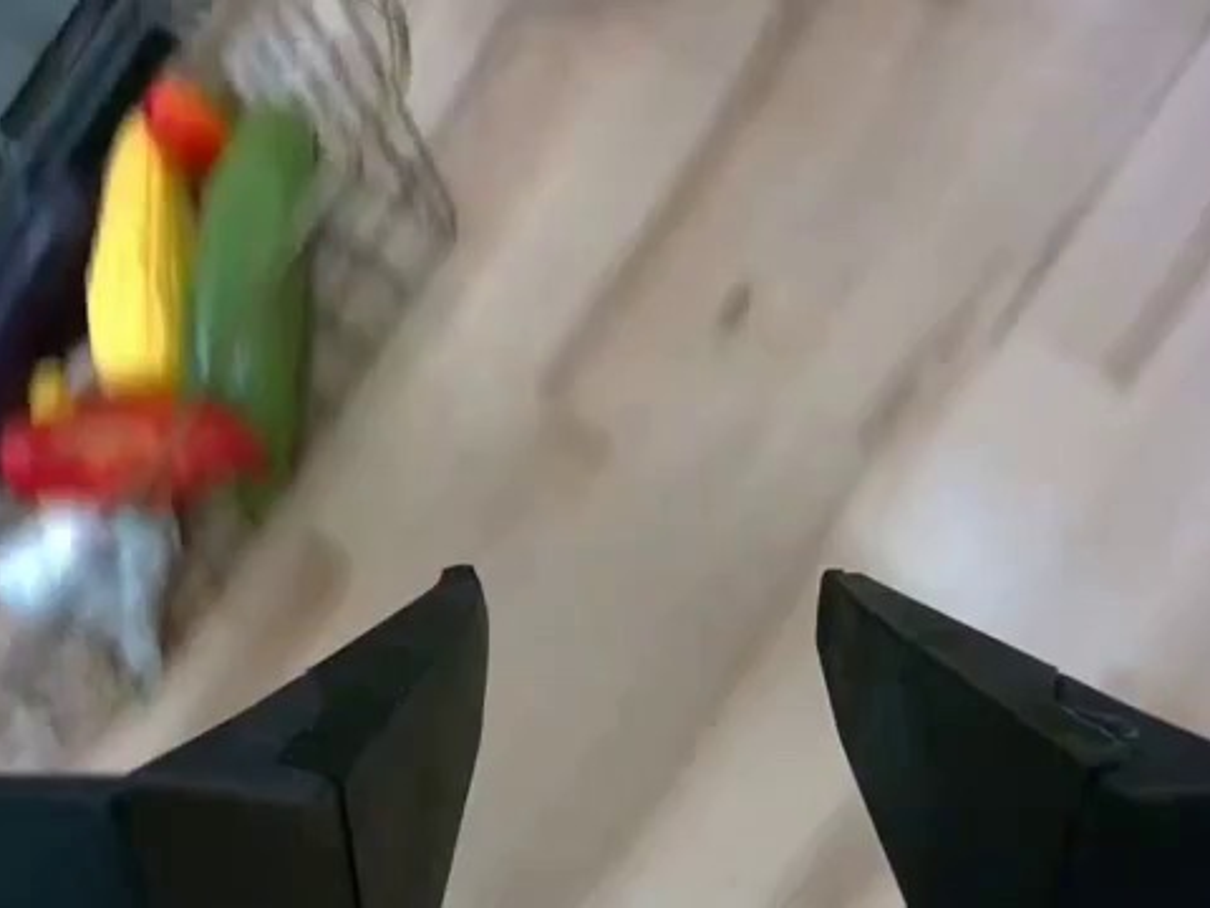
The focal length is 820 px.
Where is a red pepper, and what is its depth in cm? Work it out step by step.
Location: (124, 455)
Endpoints: (130, 504), (134, 395)
Apparent size = √((134 - 130)² + (504 - 395)²) = 109 px
Actual size ≈ 3.9 cm
Distance from the camera = focal length × actual size / apparent size = 820 × 3.9 / 109 = 29.3 cm
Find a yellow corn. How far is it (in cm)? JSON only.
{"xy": [137, 253], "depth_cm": 30.9}
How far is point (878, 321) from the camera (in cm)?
29.1
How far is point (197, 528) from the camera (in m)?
0.33
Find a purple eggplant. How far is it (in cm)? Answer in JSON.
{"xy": [3, 331], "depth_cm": 31.9}
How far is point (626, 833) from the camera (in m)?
0.29
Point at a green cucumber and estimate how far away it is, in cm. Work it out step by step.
Location: (250, 263)
Endpoints: (240, 510), (262, 104)
Apparent size = √((262 - 240)² + (510 - 104)²) = 407 px
Actual size ≈ 15.8 cm
Distance from the camera = focal length × actual size / apparent size = 820 × 15.8 / 407 = 31.8 cm
